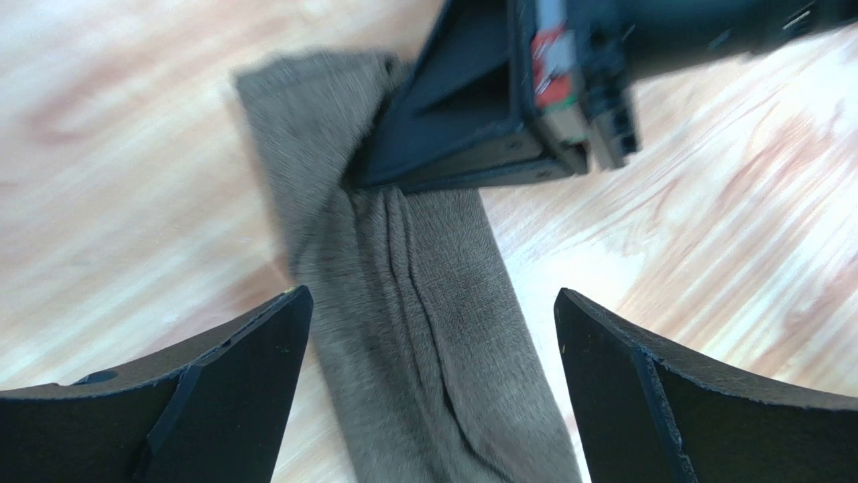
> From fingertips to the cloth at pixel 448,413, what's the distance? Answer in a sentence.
That's about 7.5 centimetres.
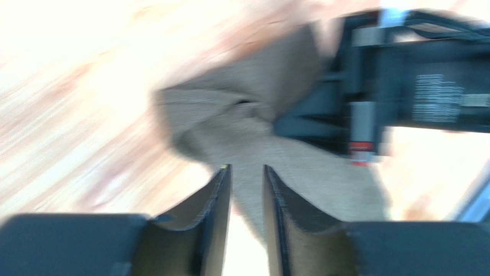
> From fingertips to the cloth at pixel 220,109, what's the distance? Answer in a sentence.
That's about 10.1 centimetres.
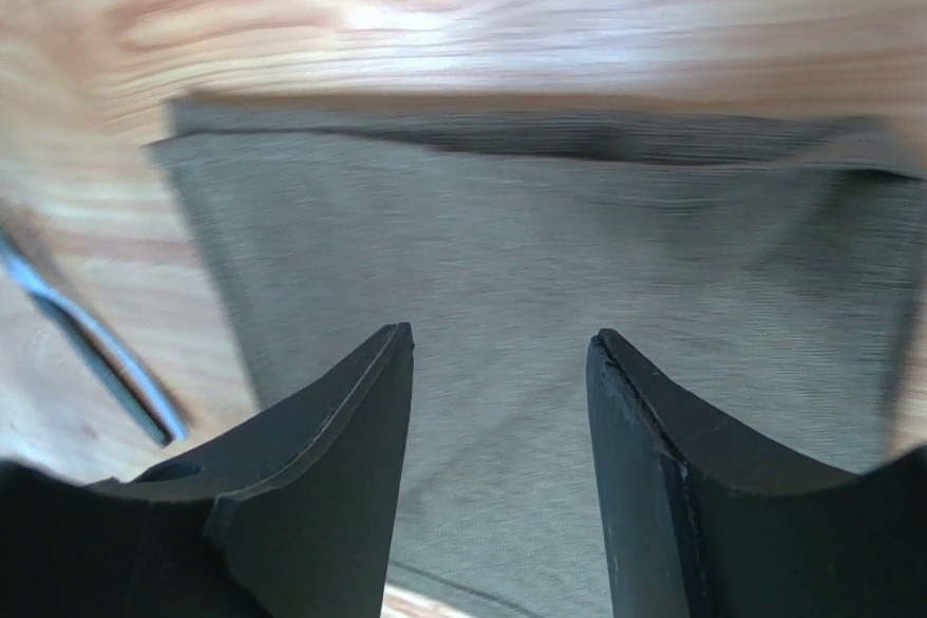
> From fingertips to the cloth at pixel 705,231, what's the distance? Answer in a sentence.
That's about 6.4 centimetres.
